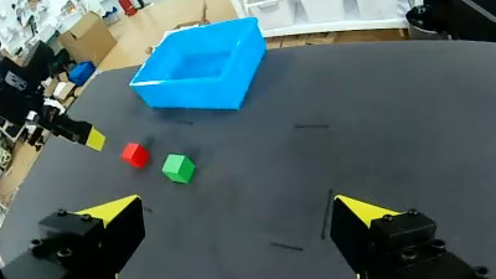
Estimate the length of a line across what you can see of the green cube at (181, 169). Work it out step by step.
Physical span ≈ 4.4 cm
Edge pixels: (165, 161), (193, 175)
Apparent span = √((193 - 165)² + (175 - 161)²) = 31 px
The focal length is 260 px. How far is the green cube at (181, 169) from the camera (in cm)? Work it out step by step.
Distance from the camera = focal length · physical span / apparent span = 260 · 4.4 / 31 = 36.9 cm
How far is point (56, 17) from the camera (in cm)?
338.4
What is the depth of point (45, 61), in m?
0.251
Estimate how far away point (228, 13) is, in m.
2.359
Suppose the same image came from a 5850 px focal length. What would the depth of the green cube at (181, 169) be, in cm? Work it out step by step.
Distance from the camera = focal length · physical span / apparent span = 5850 · 4.4 / 31 = 830.3 cm
